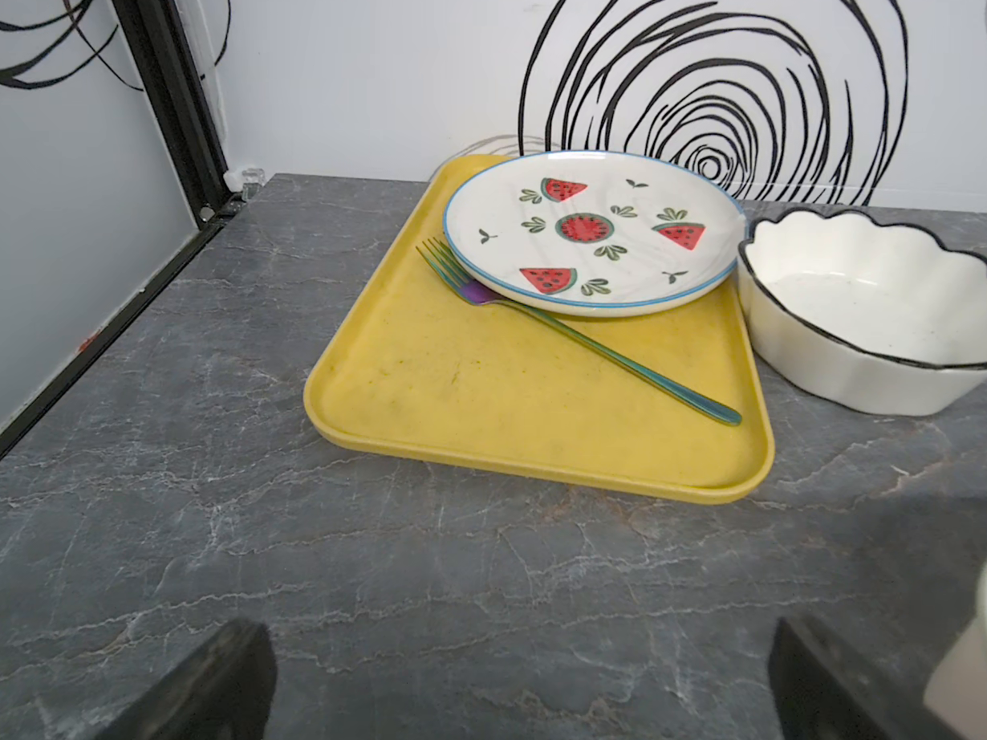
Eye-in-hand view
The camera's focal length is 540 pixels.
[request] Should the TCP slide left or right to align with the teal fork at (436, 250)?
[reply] left
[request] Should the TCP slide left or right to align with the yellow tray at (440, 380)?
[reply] left
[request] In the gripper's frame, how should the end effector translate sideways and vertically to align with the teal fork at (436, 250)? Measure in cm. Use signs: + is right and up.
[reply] [-5.6, -3.1]
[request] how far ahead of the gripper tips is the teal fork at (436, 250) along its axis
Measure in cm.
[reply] 28.8
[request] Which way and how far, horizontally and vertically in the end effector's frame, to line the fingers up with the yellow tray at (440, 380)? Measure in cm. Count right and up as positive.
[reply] [-4.1, -6.1]
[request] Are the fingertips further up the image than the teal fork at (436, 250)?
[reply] no
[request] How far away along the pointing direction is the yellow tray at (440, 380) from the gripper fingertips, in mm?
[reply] 180
